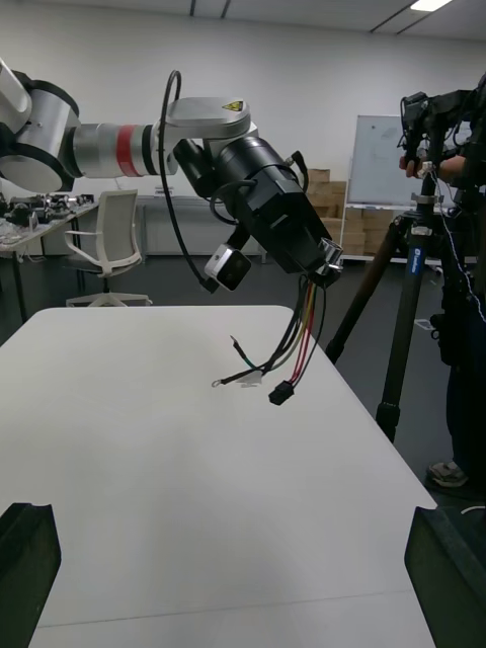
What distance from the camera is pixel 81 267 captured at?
298.6 centimetres

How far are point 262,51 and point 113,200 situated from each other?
3.10 m

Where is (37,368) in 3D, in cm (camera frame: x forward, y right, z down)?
(80.4, -40.5, 8.7)

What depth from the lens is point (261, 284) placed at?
13.717 ft

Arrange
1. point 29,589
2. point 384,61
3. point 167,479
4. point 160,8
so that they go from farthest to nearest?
point 384,61 > point 160,8 > point 167,479 > point 29,589

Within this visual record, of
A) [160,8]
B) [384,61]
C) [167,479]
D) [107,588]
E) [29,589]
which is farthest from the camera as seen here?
[384,61]

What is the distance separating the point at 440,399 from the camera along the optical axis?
2240mm

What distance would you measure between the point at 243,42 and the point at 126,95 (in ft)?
4.89

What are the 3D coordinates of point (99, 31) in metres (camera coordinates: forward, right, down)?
(4.399, -1.539, -3.282)

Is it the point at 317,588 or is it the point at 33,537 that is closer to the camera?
the point at 33,537

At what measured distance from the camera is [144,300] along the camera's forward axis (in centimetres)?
328.8

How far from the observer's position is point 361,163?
4222 millimetres

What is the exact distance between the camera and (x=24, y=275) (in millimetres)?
4212

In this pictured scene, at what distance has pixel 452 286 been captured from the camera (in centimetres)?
87.8

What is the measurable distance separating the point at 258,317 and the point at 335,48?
4876mm

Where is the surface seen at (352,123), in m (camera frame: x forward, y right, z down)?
(4.887, 1.427, -2.502)

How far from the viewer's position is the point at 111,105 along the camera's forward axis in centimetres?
463.4

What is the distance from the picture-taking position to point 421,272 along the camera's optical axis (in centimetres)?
93.5

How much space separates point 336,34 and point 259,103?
1154mm

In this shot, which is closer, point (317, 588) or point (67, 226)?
point (317, 588)

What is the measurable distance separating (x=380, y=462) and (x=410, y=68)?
564.4 centimetres

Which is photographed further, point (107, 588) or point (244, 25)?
point (244, 25)

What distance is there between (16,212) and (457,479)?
305.3 cm
